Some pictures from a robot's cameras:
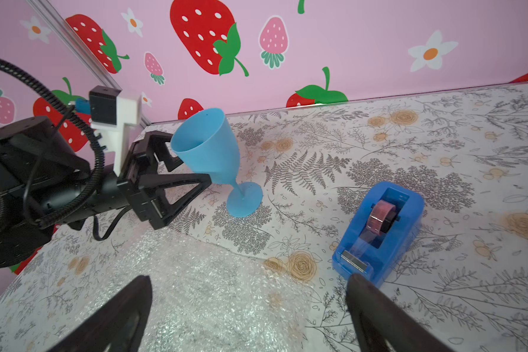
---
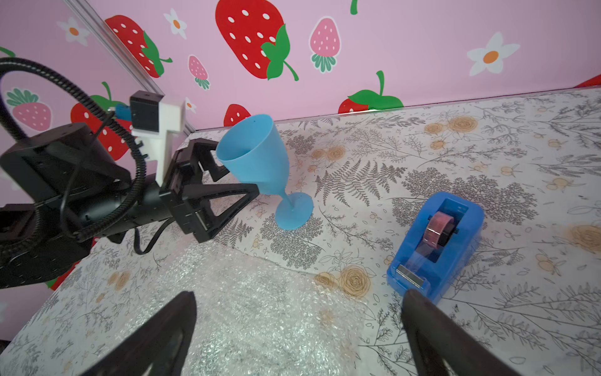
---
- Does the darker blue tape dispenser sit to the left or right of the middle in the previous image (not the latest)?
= right
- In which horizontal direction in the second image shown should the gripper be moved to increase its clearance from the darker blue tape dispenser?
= left
